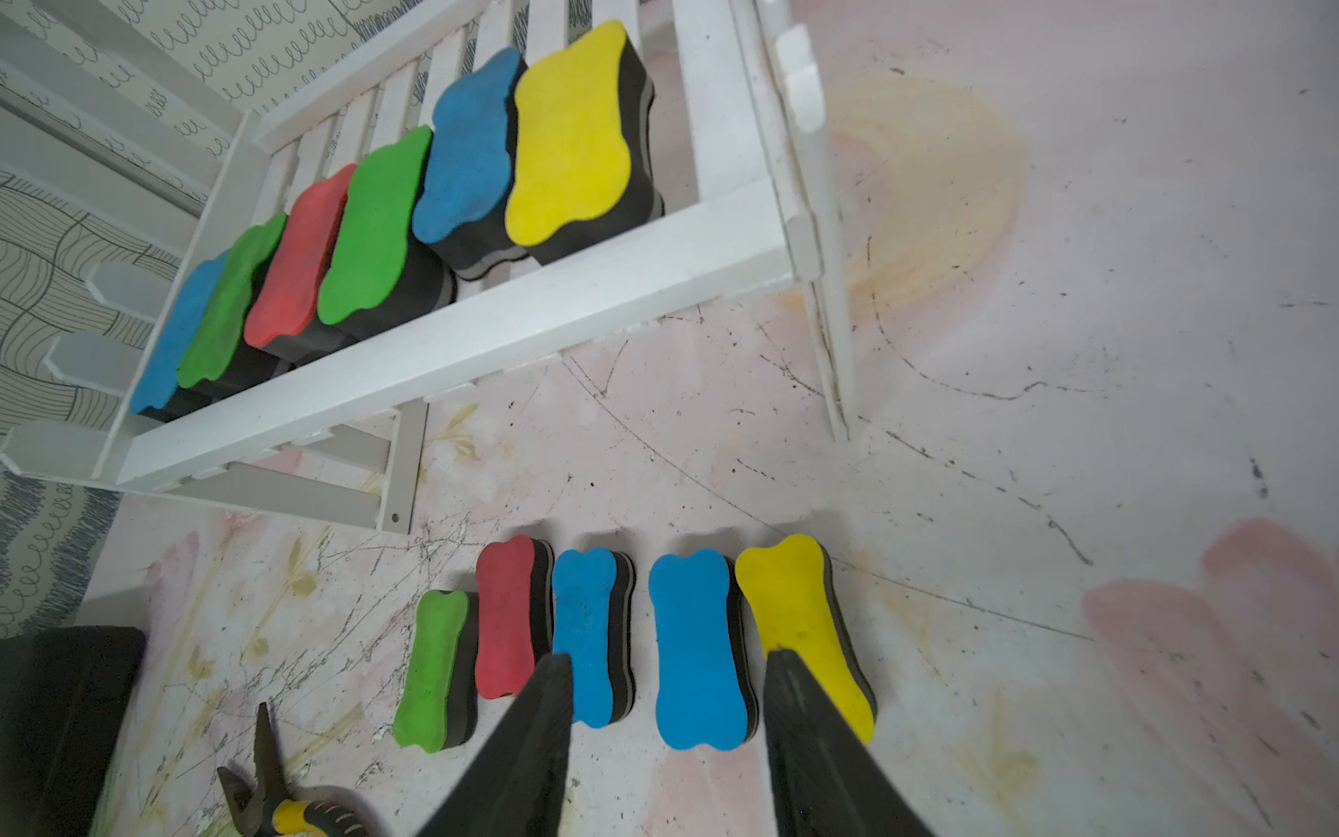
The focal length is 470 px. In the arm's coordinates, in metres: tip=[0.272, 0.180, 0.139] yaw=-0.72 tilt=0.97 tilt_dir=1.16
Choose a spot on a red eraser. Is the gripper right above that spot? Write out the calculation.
Red eraser: pixel (513, 570)
Going straight down, the gripper lands at: (785, 663)
Offset right in the image ≈ -0.135 m
Offset up in the image ≈ 0.039 m
Image right, in the arm's axes = (cos(yaw), sin(yaw)) = (cos(-0.72), sin(-0.72)) = (0.752, -0.659)
Image up, in the arm's axes = (-sin(yaw), cos(yaw)) = (0.659, 0.752)
Move = offset right * image right + offset up * image up = -0.135 * (0.752, -0.659) + 0.039 * (0.659, 0.752) = (-0.076, 0.118) m
New position = tip + move = (0.272, 0.180) + (-0.076, 0.118) = (0.196, 0.298) m
Distance to move = sqrt((-0.076)^2 + 0.118^2) = 0.140 m
Lined up (within 0.02 m)? 0.140 >= 0.02, so no
